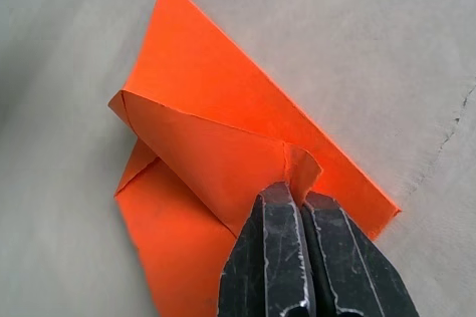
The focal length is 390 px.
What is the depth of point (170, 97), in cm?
14.3
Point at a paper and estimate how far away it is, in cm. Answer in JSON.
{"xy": [222, 134], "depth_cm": 11.7}
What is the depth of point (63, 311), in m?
0.149
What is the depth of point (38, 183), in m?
0.184
